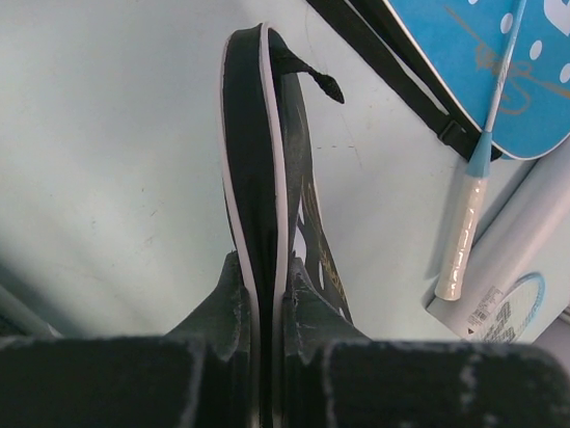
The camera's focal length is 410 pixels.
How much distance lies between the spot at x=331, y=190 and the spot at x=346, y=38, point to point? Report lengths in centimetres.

12.6

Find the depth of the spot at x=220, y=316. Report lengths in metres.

0.091

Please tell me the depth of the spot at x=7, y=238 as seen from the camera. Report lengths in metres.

0.237

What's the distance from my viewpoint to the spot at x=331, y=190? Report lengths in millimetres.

366

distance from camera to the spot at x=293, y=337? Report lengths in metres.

0.079

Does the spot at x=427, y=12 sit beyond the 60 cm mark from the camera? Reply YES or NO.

NO

